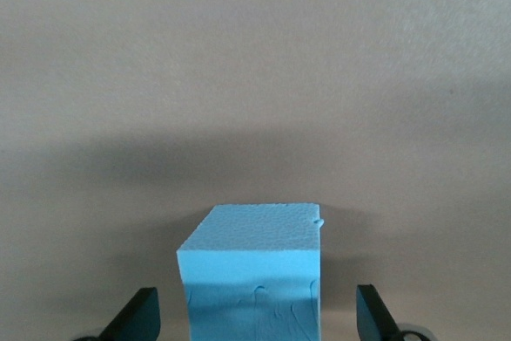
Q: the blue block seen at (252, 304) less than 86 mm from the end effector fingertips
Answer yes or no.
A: Yes
